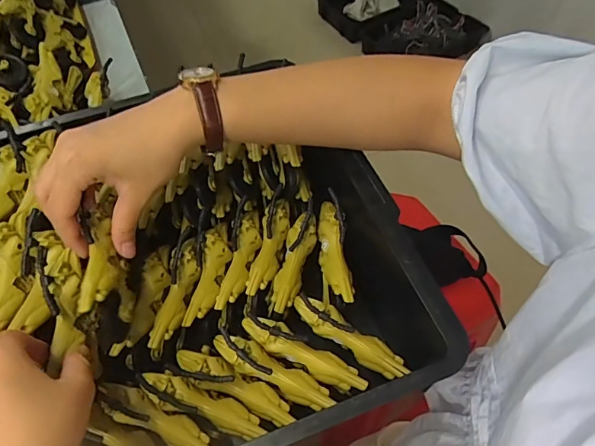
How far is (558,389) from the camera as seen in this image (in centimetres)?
21.6

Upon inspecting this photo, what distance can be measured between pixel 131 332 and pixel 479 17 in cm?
197.4

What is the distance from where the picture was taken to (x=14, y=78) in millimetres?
484

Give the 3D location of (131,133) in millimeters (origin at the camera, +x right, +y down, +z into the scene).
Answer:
(-110, -58, 294)

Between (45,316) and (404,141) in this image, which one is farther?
(404,141)

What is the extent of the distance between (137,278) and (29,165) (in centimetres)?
13.3

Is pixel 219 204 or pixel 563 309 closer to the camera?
pixel 563 309

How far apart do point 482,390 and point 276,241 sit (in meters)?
0.211

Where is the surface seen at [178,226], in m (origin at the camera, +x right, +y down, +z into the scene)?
(-0.109, 0.004, 0.400)

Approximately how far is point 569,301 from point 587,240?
0.039 m

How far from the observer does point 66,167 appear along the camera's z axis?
10.92 inches

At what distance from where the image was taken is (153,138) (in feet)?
0.974

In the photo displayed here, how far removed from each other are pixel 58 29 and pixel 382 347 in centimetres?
58.6

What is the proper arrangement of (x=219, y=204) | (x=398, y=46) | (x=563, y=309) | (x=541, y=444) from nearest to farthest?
(x=541, y=444) → (x=563, y=309) → (x=219, y=204) → (x=398, y=46)

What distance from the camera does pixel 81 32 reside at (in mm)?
637

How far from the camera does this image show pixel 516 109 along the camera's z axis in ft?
0.893

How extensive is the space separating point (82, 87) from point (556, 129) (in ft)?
1.602

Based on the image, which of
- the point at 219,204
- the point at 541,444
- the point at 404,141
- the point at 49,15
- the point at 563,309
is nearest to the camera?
the point at 541,444

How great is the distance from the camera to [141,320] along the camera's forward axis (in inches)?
13.70

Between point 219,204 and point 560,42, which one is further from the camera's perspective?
point 219,204

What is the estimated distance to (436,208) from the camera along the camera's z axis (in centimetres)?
81.7

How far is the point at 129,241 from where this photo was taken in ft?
1.080

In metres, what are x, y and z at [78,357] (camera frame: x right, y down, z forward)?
(-0.137, 0.084, 0.267)
